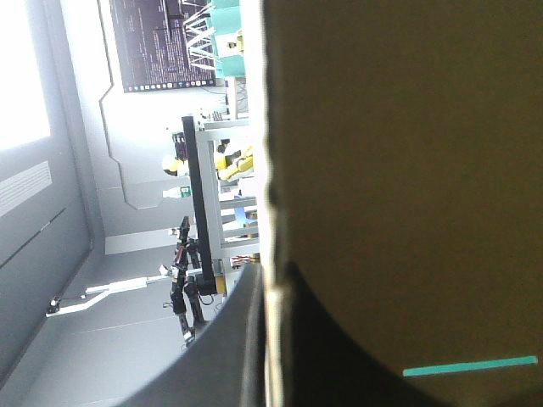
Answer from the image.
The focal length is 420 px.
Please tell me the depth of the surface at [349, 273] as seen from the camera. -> Approximately 11.3 centimetres
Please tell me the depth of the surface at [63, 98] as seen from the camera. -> Approximately 439.2 centimetres
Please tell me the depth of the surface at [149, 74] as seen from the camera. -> Approximately 454.2 centimetres
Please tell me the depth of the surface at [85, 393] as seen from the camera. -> Approximately 329.7 centimetres
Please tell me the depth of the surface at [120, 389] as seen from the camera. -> Approximately 333.3 centimetres
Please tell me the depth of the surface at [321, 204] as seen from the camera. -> Approximately 10.8 centimetres
